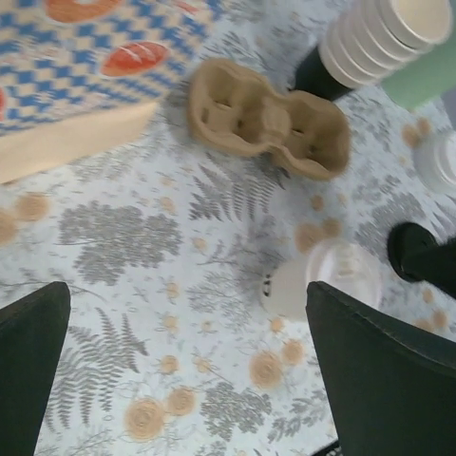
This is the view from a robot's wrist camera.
Prompt: How far do I need to slide sideways to line up with the cup at (x=337, y=263)?
Response: right: 13.7 cm

Prompt: Estimate how much forward motion is left before the fingertips come level with the cup at (x=337, y=263).
Response: 14.4 cm

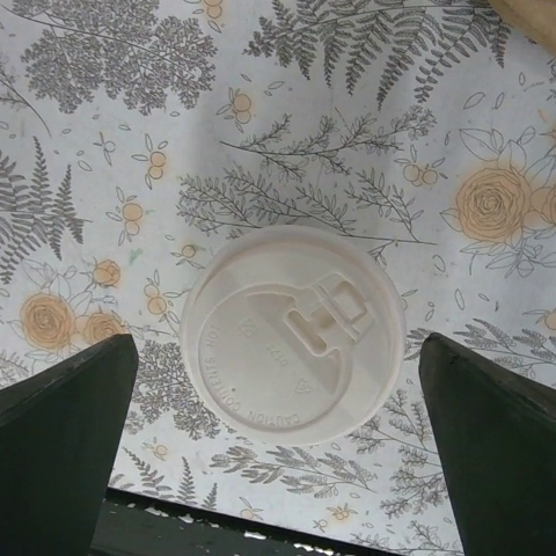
Prompt: How far do I need to slide sideways to line up with the smooth snap-on lid at (x=292, y=319)?
Response: right: 0.6 cm

Prompt: Estimate how much forward motion is left before the fingertips come level with the smooth snap-on lid at (x=292, y=319).
Response: 2.9 cm

